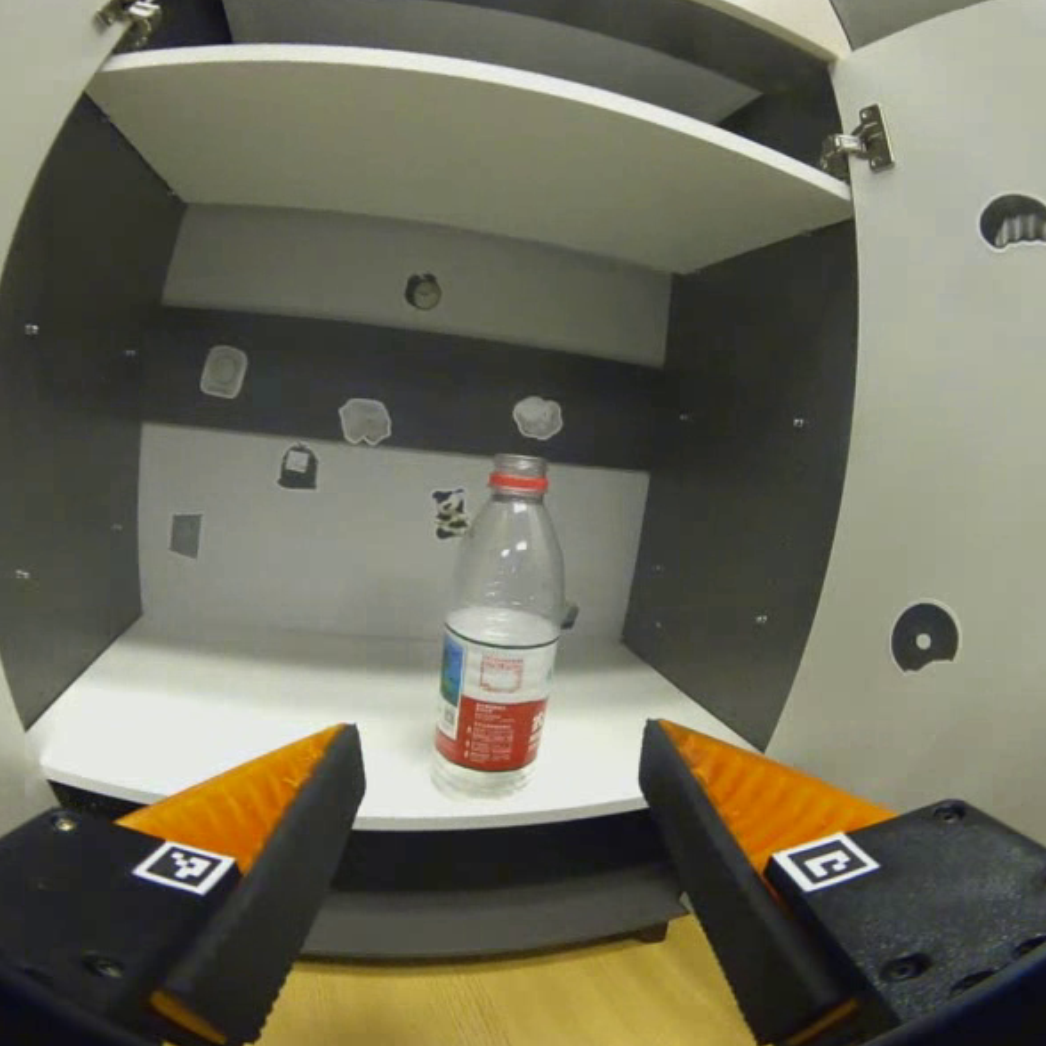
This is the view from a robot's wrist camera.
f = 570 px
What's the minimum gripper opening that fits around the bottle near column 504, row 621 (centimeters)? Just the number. 5.6
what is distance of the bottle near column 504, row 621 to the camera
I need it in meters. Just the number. 0.268
